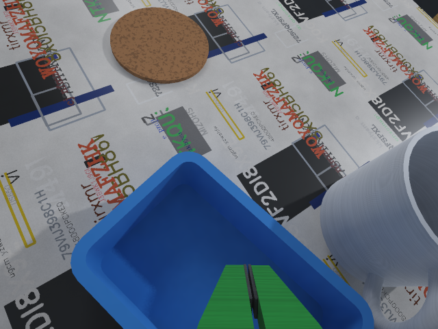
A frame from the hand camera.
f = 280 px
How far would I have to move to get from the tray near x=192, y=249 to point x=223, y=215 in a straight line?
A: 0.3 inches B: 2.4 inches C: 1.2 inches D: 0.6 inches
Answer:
C
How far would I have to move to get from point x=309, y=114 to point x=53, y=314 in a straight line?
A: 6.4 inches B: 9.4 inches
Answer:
B
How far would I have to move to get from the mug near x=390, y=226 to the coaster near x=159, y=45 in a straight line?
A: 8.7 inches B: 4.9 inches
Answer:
A
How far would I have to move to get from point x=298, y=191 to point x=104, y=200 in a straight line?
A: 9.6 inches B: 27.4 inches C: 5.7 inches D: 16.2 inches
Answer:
C
